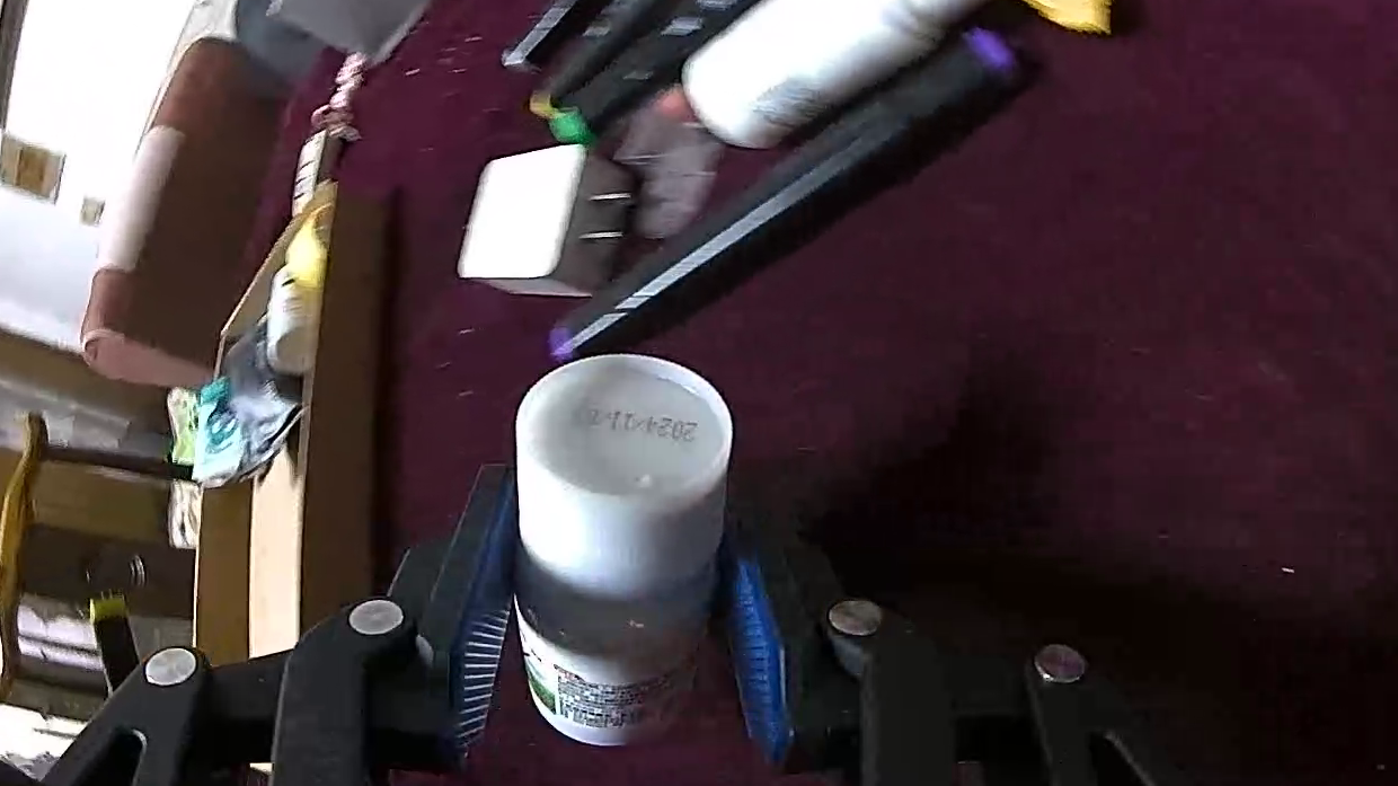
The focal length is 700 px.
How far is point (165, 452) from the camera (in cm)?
286.7
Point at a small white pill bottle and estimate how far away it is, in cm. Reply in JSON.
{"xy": [616, 544], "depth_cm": 8.6}
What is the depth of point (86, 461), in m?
0.826
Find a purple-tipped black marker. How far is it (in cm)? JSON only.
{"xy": [790, 205], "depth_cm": 15.8}
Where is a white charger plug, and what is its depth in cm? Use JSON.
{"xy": [528, 220], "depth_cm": 22.0}
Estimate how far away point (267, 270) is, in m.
0.411
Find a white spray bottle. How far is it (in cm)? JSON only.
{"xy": [859, 11], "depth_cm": 13.7}
